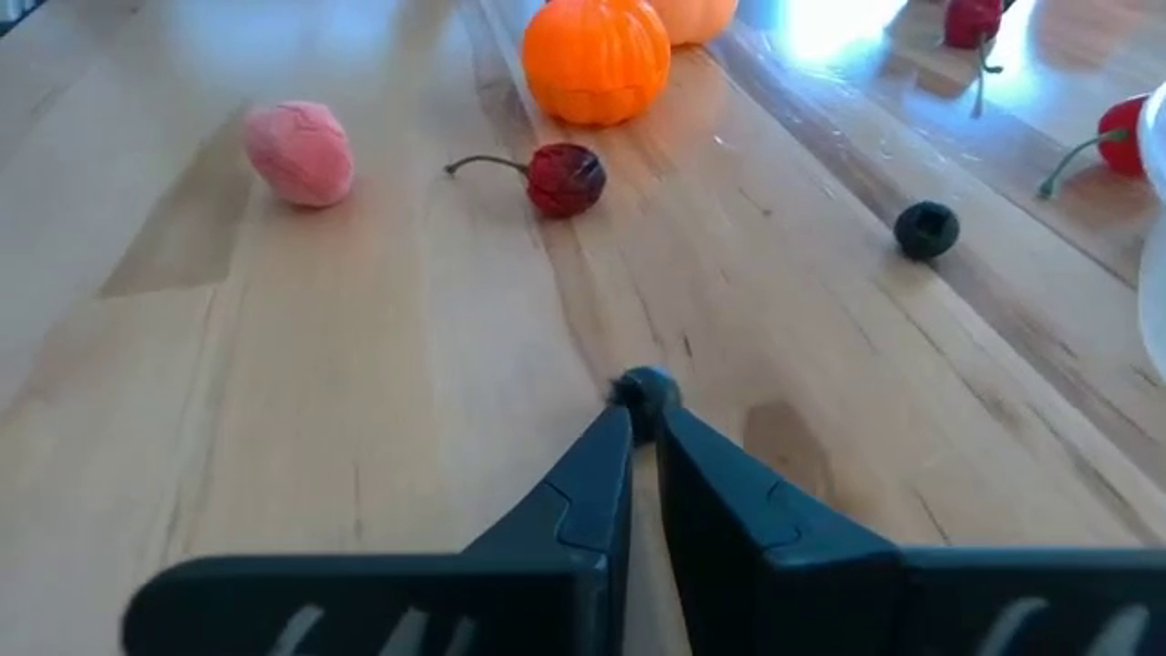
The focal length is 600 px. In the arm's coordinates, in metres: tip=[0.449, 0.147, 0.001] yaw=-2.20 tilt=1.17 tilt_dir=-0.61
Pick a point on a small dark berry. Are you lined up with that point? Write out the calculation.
Small dark berry: pixel (642, 387)
Going straight down, the gripper lands at: (646, 446)
Error right in the image ≈ 0.000 m
Error up in the image ≈ 0.009 m
Image right, in the arm's axes = (cos(yaw), sin(yaw)) = (cos(-2.20), sin(-2.20)) = (-0.589, -0.808)
Image up, in the arm's axes = (-sin(yaw), cos(yaw)) = (0.808, -0.589)
Move = error right * image right + error up * image up = 0.000 * (-0.589, -0.808) + 0.009 * (0.808, -0.589) = (0.007, -0.005) m
New position = tip + move = (0.449, 0.147) + (0.007, -0.005) = (0.456, 0.142) m
Distance to move = sqrt(0.007^2 + (-0.005)^2) = 0.009 m
Lined up (within 0.02 m)? 0.009 < 0.02, so yes
